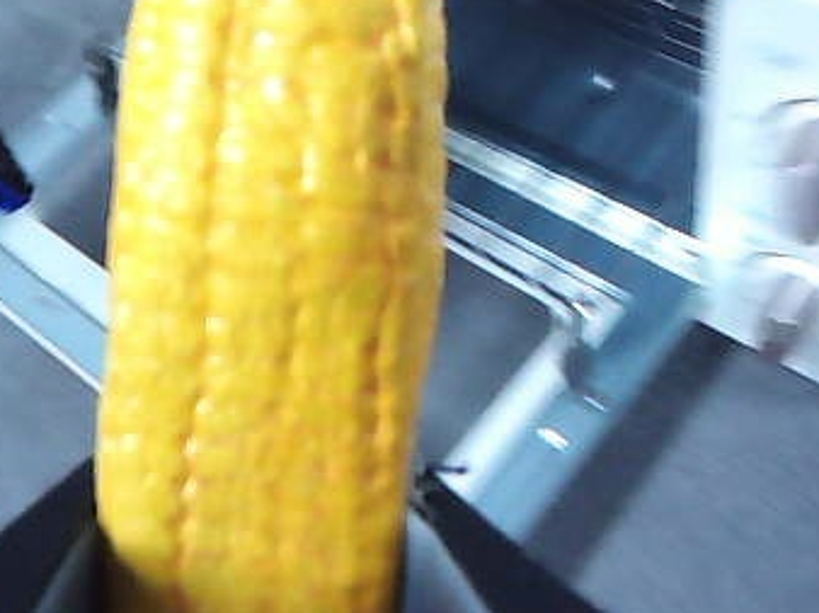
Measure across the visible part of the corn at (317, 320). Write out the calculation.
Actual size ≈ 3.1 cm
Edges: (112, 306), (431, 329)
Size in pixels = √((431 - 112)² + (329 - 306)²) = 320 px
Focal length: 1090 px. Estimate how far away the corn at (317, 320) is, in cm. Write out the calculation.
Distance from the camera = focal length × actual size / size in pixels = 1090 × 3.1 / 320 = 10.6 cm
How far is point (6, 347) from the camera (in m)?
0.514
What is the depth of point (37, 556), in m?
0.102
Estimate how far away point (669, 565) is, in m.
0.388
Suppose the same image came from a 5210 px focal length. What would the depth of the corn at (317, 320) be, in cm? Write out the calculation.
Distance from the camera = focal length × actual size / size in pixels = 5210 × 3.1 / 320 = 50.5 cm
